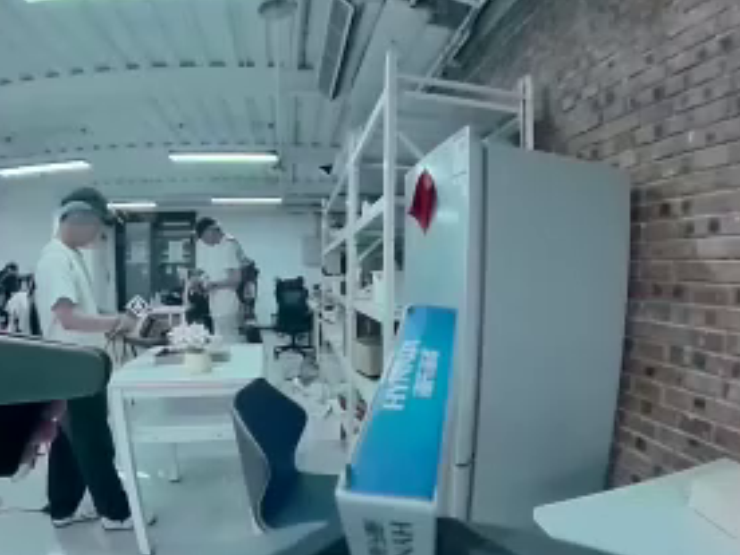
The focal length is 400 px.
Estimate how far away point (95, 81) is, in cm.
249.3
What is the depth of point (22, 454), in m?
0.180
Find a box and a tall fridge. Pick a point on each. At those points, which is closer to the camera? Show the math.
Box: pixel (390, 486), depth ≈ 8.8 cm
Tall fridge: pixel (516, 237), depth ≈ 95.7 cm
Compare the depths: 8.8 < 95.7
Answer: box
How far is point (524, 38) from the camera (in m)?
1.559
